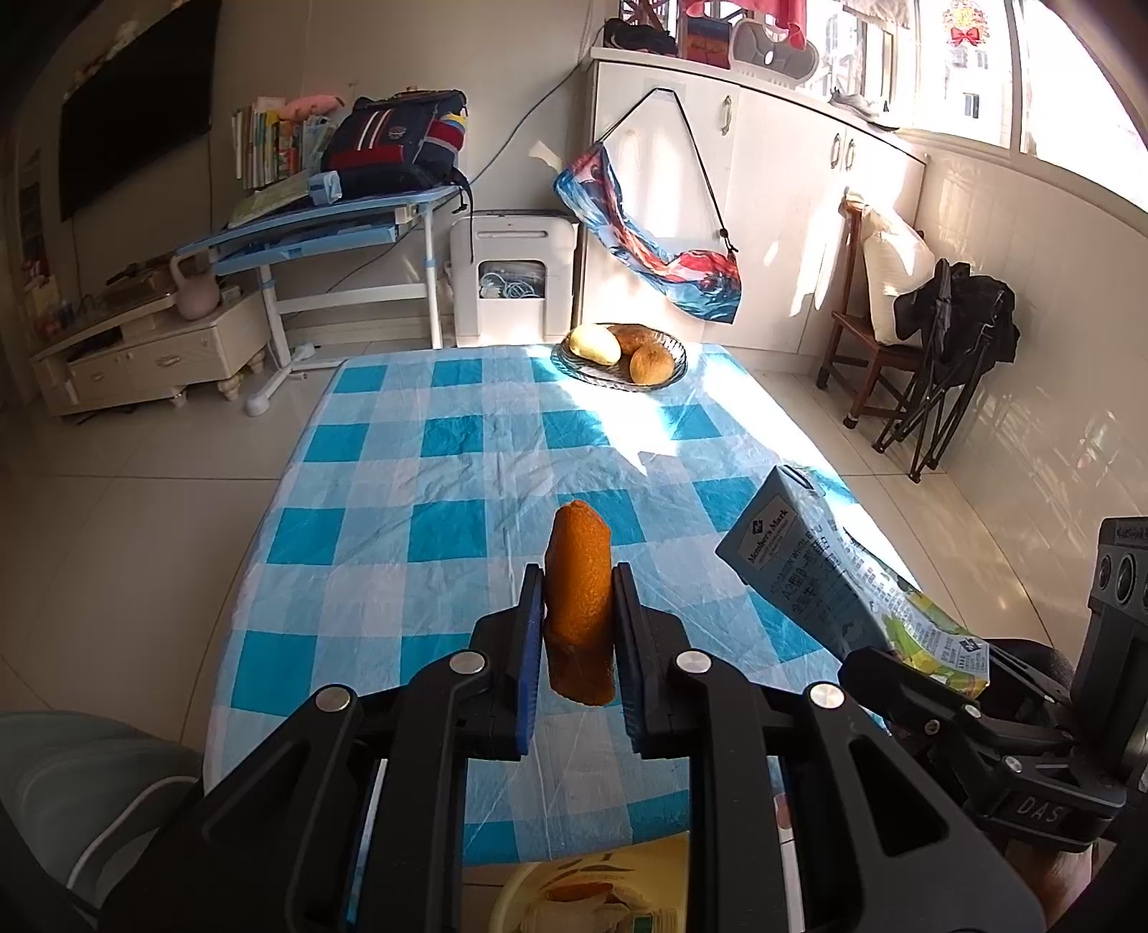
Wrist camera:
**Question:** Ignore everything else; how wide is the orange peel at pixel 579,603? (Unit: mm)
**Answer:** 16 mm

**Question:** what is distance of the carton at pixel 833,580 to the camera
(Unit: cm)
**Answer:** 12.4 cm

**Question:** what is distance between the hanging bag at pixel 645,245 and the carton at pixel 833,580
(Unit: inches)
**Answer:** 46.1 in

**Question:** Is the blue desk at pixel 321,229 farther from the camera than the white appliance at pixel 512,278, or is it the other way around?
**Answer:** the white appliance

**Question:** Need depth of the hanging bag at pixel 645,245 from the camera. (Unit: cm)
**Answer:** 109.4 cm

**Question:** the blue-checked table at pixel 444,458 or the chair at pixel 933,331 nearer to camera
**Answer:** the blue-checked table

